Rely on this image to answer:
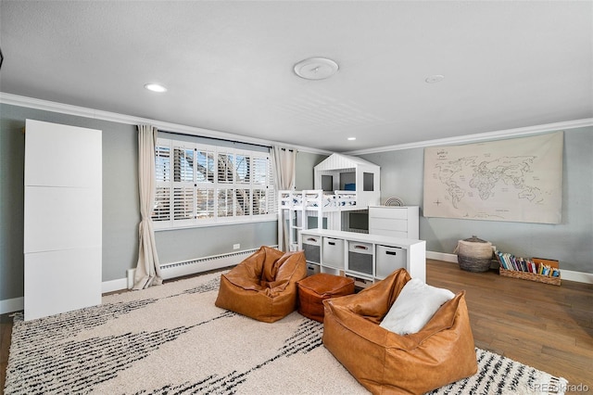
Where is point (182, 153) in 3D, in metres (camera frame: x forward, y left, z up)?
(4.29, 1.76, 0.68)

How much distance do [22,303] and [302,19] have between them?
13.3ft

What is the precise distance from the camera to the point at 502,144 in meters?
4.56

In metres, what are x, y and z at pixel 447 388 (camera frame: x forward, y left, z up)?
(1.78, -0.96, -1.22)

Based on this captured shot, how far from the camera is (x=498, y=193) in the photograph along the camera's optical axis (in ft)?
15.1

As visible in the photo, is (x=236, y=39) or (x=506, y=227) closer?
(x=236, y=39)

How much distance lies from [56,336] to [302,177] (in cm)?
449

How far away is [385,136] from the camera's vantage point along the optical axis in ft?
16.2

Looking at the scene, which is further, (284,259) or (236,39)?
(284,259)

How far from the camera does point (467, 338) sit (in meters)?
1.90

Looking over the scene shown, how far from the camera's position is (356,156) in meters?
6.62

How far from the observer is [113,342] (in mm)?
2348

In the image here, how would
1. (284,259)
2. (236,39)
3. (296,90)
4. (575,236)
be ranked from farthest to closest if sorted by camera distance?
(575,236), (284,259), (296,90), (236,39)

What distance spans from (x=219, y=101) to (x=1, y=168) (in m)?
2.41

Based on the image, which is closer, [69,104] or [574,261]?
[69,104]

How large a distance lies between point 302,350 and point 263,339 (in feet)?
1.21

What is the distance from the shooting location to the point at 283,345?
2.27 meters

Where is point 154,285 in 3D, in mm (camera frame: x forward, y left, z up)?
(3867, 1972, -1214)

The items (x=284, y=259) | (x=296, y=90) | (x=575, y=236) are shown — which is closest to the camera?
(x=296, y=90)

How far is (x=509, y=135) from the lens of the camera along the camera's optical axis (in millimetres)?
4508

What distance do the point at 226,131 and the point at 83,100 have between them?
1.89 m

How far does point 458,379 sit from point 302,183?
4.52m

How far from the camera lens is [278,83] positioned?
102 inches
